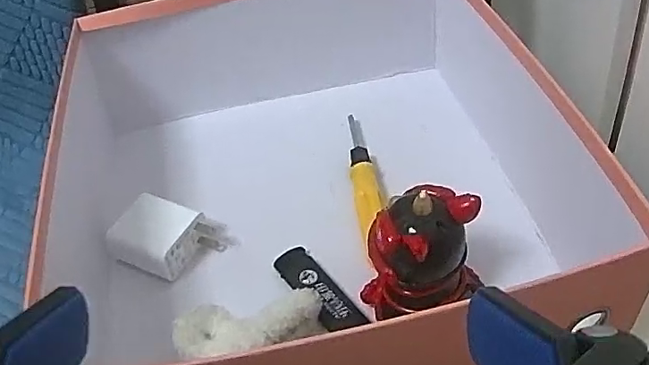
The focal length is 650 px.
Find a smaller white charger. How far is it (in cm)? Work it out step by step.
Pixel: (156, 235)
Endpoints: (153, 274), (182, 205)
Apparent span = √((182 - 153)² + (274 - 205)²) = 75 px
Actual span ≈ 5.2 cm
Distance from the camera = focal length · actual span / apparent span = 650 · 5.2 / 75 = 45.1 cm
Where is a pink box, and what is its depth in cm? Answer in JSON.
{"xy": [215, 103], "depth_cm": 57.4}
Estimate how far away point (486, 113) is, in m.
0.486
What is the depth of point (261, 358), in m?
0.252
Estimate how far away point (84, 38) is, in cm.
50.7
